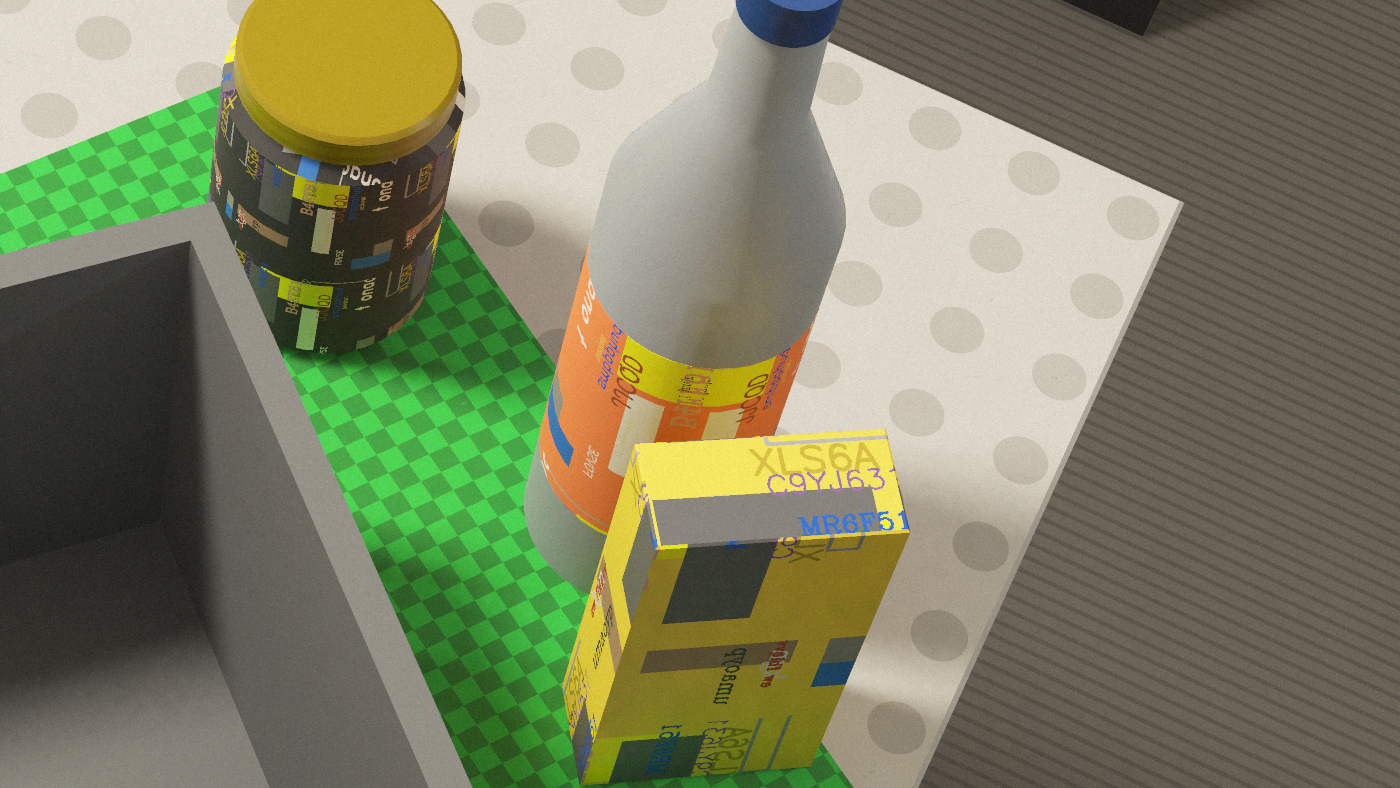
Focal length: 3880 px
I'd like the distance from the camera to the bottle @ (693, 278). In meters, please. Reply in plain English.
It's 1.18 m away.
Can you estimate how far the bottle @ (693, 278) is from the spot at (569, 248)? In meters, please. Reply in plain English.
0.24 m or so.
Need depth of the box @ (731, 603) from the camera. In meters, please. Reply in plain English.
1.20 m.
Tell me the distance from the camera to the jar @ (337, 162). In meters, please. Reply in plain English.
Close to 1.27 m.
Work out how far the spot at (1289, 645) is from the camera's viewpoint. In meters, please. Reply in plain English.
Somewhere near 2.40 m.
